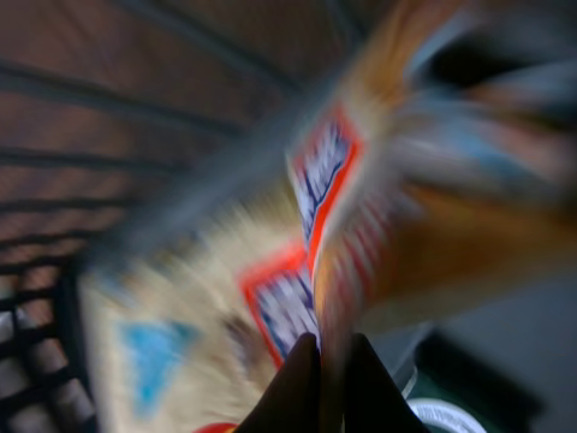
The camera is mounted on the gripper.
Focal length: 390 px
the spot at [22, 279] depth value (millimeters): 234
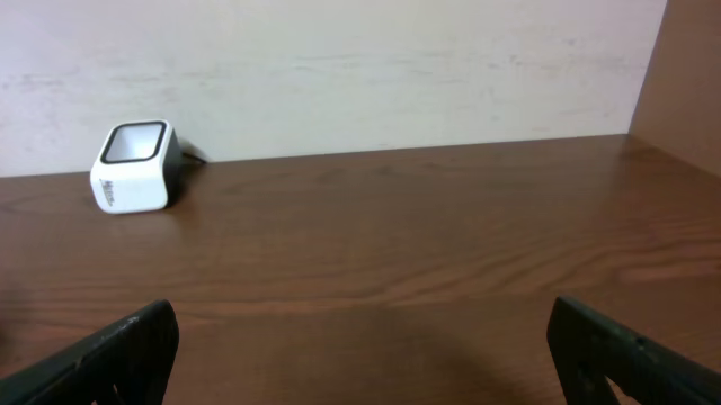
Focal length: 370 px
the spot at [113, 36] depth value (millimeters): 493
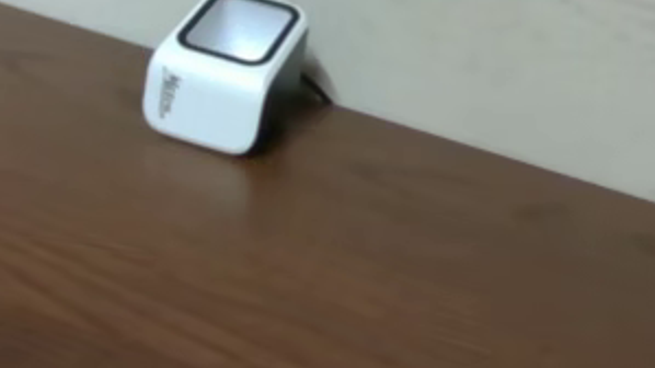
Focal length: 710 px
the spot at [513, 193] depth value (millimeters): 531
